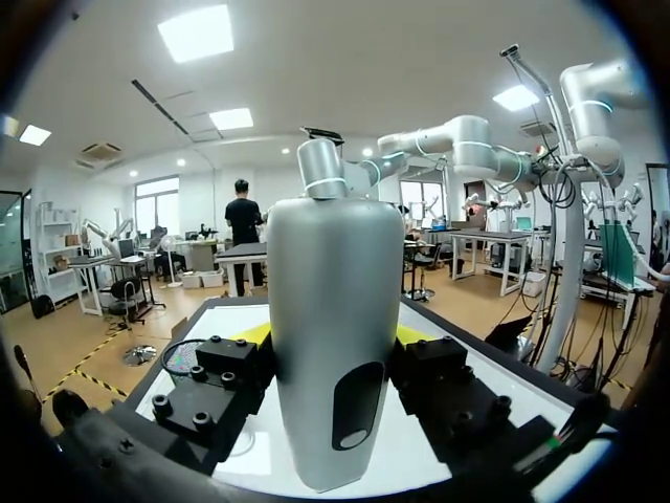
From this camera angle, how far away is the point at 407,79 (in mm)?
1968

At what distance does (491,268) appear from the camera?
2.96 meters

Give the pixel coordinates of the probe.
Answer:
(336,314)

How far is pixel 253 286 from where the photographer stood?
2651mm

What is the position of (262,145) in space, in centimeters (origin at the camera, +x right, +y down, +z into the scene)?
(-138.4, -191.3, 379.2)

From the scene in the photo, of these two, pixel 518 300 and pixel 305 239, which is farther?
pixel 518 300

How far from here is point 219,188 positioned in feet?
15.81

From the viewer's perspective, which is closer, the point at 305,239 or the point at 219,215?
the point at 305,239

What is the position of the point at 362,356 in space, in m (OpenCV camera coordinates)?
(0.011, 0.043, 0.076)

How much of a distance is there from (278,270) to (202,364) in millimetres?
50

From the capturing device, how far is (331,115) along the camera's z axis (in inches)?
119.70

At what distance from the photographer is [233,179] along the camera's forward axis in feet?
15.80

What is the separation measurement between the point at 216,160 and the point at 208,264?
2329 mm

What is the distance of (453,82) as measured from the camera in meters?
1.85

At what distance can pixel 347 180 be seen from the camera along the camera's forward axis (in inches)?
21.15

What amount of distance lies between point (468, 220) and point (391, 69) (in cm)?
463.7

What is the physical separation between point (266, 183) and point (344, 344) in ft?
17.68

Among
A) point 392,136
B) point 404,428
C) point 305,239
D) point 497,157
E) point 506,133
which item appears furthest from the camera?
point 506,133
